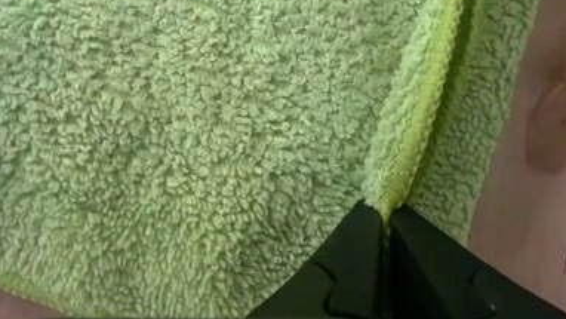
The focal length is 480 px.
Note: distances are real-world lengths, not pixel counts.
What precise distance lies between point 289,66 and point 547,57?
0.065 meters

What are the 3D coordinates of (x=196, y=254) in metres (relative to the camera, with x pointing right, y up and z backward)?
(-0.019, -0.021, -0.111)

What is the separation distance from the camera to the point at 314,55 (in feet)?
0.352

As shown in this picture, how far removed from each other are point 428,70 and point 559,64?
0.125 ft

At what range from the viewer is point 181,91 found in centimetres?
11.2

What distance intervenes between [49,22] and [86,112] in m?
0.023

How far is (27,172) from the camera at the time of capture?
117 millimetres

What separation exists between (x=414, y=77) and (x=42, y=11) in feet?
0.283

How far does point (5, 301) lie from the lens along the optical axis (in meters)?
0.121

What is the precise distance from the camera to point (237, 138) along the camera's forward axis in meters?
0.110

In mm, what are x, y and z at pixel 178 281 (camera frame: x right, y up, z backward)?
(-23, -27, -113)

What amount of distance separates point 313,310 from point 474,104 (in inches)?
2.66

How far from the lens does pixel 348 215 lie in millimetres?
95

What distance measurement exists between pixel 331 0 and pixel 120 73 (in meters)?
0.051

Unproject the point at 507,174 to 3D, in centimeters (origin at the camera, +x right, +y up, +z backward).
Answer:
(5.5, -0.4, -11.1)

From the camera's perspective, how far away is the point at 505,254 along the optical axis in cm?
11.1

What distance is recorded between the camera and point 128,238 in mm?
114

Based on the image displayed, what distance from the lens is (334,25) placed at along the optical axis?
0.349ft
